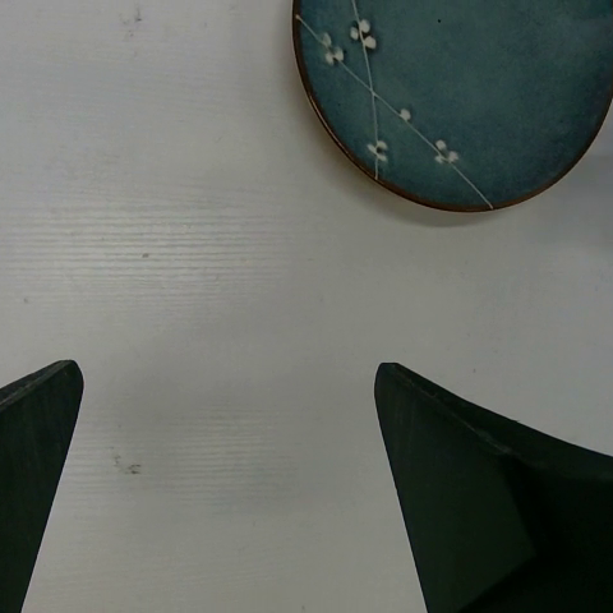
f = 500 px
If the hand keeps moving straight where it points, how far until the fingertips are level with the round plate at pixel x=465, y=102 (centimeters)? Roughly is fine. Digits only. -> 22
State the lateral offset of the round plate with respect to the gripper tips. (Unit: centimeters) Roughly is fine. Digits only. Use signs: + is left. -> -14
